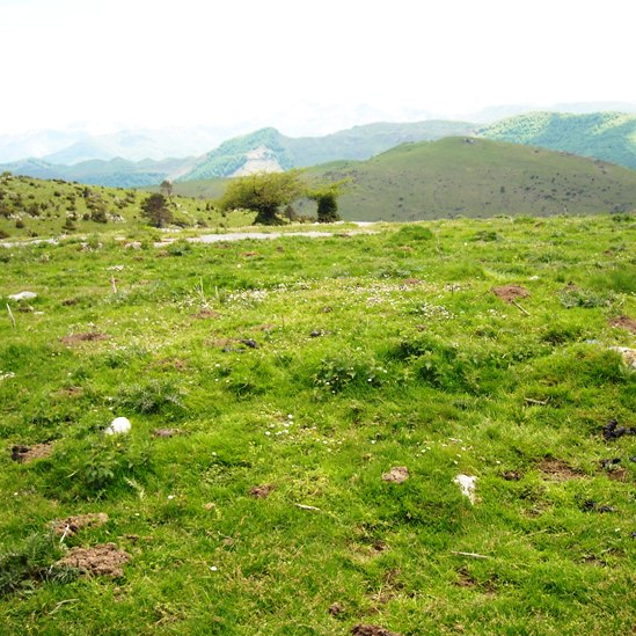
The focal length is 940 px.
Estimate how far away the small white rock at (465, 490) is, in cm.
482.0
